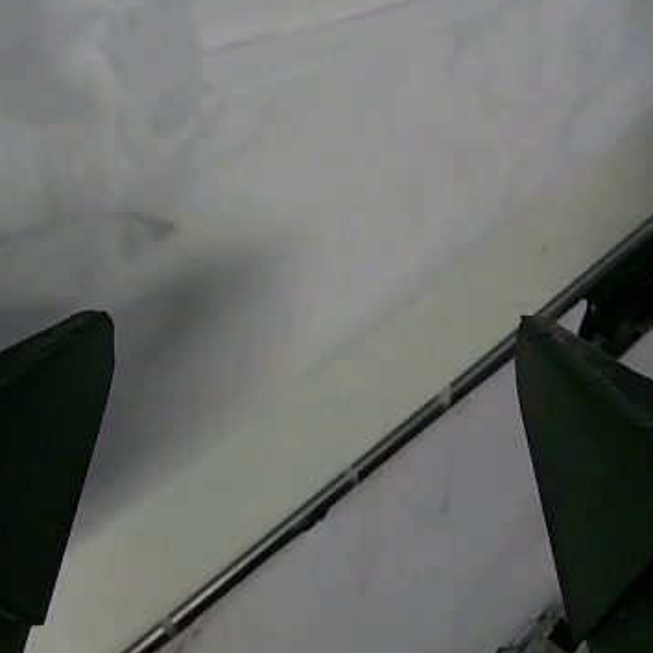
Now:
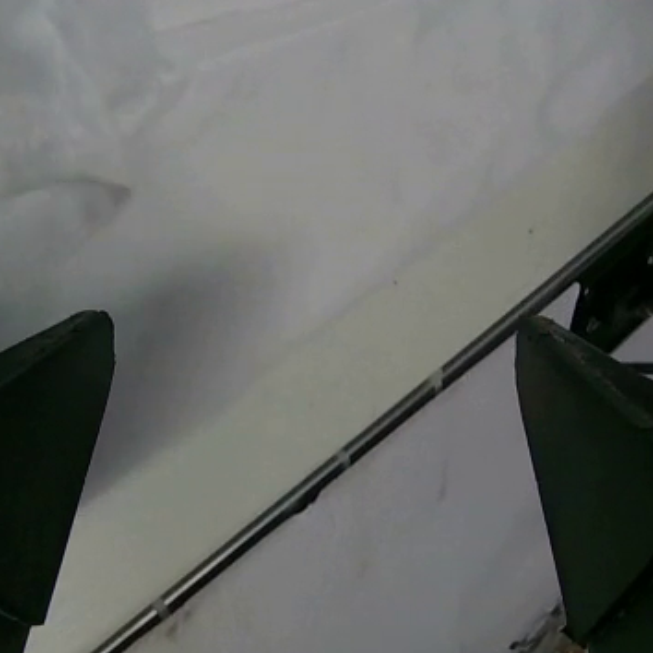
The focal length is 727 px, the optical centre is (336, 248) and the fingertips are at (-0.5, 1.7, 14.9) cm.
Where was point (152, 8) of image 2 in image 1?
[198, 30]
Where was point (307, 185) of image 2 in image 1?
[335, 205]
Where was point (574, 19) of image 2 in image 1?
[599, 40]
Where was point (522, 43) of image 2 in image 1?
[549, 64]
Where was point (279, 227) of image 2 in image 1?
[305, 246]
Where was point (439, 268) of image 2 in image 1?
[455, 287]
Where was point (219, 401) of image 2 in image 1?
[232, 416]
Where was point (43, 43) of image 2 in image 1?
[92, 74]
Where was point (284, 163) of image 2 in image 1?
[315, 183]
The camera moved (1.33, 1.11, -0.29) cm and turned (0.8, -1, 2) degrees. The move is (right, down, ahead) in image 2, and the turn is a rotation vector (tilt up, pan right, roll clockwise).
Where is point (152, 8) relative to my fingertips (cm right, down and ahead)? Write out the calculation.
Same point in image 1: (198, 30)
Lens distortion: small
Corrected for the turn = (198, 30) rotated by (-0.8, 1, -2) degrees = (204, 46)
Shift in x = 204 - 152 = 52 px
Pixels from centre = 204 - 336 = -132 px
Depth = (focal length * move right - pixels from centre * move ahead) / shift = (727 * 1.33 - (-132) * (-0.29)) / 52 = (966.91 - 38.28) / 52 = 928.63 / 52 = 17.9 cm
Right of the camera = (x - centre x) * depth / focal length = (152 - 336) * 17.9 / 727 = -4.5 cm
Down from the camera = (y - centre y) * depth / focal length = (8 - 248) * 17.9 / 727 = -5.9 cm
Offset = (right, down, depth) - fingertips = (-4.5, -5.9, 17.9) - (-0.5, 1.7, 14.9) = (-4.0, -7.6, 3.0) cm
Between the fingers? no
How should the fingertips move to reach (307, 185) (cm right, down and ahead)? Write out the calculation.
Same point in image 1: (335, 205)
Lens distortion: small
Corrected for the turn = (335, 205) rotated by (-0.8, 1, -2) degrees = (346, 215)
Shift in x = 346 - 307 = 39 px
Pixels from centre = 346 - 336 = 10 px
Depth = (focal length * move right - pixels from centre * move ahead) / shift = (727 * 1.33 - 10 * (-0.29)) / 39 = (966.91 - (-2.9)) / 39 = 969.81 / 39 = 24.9 cm
Right of the camera = (x - centre x) * depth / focal length = (307 - 336) * 24.9 / 727 = -1.0 cm
Down from the camera = (y - centre y) * depth / focal length = (185 - 248) * 24.9 / 727 = -2.2 cm
Offset = (right, down, depth) - fingertips = (-1.0, -2.2, 24.9) - (-0.5, 1.7, 14.9) = (-0.5, -3.9, 10.0) cm
Between the fingers? no
